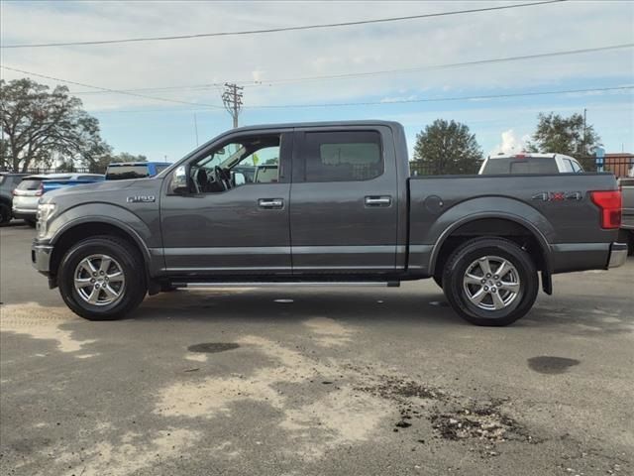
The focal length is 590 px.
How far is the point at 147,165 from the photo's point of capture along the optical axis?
17.4 meters

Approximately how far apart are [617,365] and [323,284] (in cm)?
273

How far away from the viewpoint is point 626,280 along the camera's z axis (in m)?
8.76

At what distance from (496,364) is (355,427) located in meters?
1.69

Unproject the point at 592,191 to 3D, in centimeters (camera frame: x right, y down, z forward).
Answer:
(266, -44, 565)

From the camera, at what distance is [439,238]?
19.1ft

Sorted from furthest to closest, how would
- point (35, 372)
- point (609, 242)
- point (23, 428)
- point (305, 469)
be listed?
1. point (609, 242)
2. point (35, 372)
3. point (23, 428)
4. point (305, 469)

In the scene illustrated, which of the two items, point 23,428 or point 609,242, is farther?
point 609,242

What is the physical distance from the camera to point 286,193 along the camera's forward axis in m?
5.96

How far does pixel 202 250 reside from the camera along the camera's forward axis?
240 inches

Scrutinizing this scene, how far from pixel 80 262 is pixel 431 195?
372 centimetres

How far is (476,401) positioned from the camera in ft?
13.0

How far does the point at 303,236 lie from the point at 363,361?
1596mm

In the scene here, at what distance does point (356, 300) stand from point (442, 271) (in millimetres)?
1550

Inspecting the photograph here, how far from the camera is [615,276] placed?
360 inches

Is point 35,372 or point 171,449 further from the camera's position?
point 35,372

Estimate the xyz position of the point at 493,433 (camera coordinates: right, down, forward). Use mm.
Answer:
(1046, 1158, 3473)

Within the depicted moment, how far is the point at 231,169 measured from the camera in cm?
648

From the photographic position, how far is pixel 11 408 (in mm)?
3980

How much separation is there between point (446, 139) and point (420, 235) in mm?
73630

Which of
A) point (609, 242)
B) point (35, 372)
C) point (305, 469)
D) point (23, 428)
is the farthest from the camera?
point (609, 242)

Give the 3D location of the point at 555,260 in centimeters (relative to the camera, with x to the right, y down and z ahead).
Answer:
(234, 22, 575)
